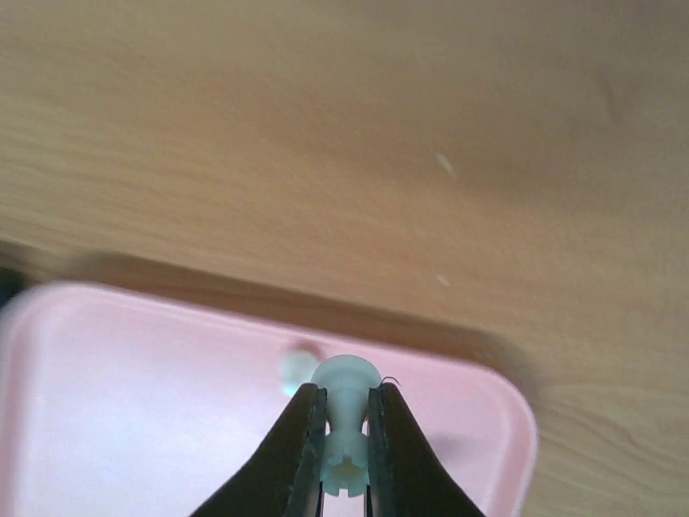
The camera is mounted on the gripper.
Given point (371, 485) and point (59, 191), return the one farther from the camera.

point (59, 191)

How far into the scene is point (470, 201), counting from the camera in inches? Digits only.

6.7

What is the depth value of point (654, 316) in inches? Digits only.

6.9

